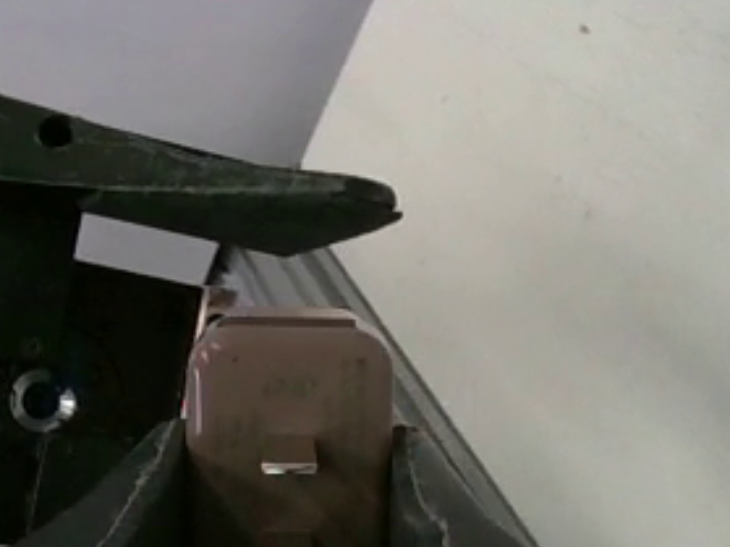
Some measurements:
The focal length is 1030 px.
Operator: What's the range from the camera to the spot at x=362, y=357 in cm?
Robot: 13 cm
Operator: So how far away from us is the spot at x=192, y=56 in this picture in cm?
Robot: 79 cm
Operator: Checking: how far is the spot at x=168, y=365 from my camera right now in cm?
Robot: 27 cm
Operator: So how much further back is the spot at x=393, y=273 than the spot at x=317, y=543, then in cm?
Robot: 52 cm
